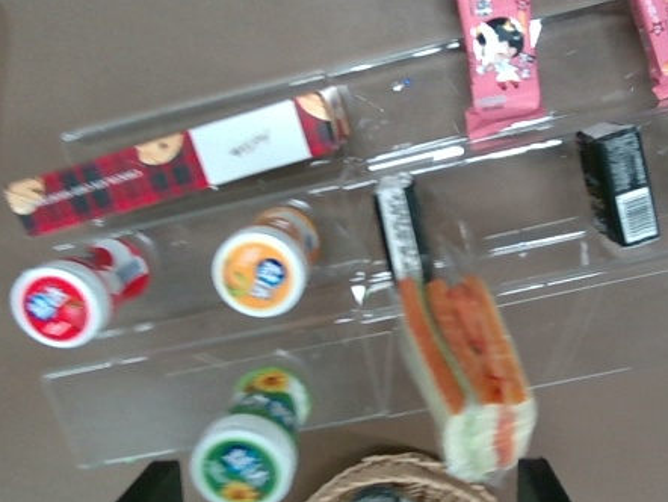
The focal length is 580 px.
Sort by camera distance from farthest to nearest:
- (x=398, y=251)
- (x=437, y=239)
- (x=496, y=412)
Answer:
(x=437, y=239)
(x=398, y=251)
(x=496, y=412)

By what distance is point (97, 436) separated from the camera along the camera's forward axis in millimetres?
427

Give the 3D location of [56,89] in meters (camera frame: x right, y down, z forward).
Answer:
(-0.235, -0.137, 0.524)

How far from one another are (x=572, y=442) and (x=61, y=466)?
1.712 feet

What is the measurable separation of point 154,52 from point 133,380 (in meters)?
0.271

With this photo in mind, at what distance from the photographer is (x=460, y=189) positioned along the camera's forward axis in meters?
0.495

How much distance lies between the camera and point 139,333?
1.764 ft

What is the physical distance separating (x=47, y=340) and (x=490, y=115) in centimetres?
33.9

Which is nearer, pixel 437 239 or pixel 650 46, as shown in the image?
pixel 650 46

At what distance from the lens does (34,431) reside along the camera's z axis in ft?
2.032

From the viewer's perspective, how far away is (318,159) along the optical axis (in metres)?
0.497

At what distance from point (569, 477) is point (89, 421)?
43.8 centimetres

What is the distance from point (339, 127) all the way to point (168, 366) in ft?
0.722

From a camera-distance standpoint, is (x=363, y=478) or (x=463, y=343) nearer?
(x=463, y=343)

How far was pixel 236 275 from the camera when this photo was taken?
362 mm

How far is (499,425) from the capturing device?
0.289 meters

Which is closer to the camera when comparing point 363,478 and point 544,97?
point 544,97

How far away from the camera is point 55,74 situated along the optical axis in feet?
1.709

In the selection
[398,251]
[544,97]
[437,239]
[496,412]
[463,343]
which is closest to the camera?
[496,412]

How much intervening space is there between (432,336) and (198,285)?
0.835 feet

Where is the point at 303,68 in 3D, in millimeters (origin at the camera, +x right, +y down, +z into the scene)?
(-25, -151, 490)

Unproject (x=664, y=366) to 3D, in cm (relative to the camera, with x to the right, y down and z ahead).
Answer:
(30.6, 10.8, 50.9)

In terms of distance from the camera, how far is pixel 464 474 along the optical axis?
0.356 m
